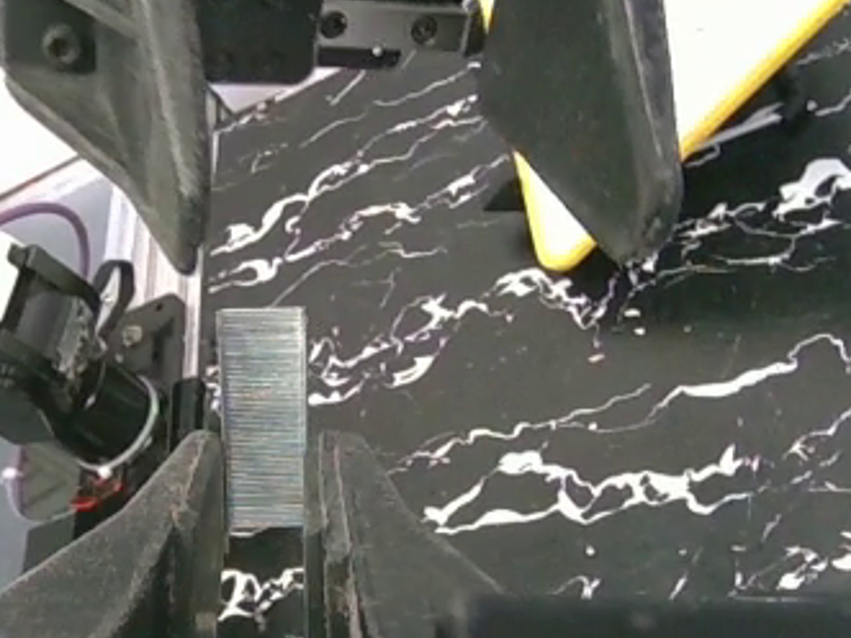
the grey staple strip real width ... 1 cm
the grey staple strip max extent ... 3 cm
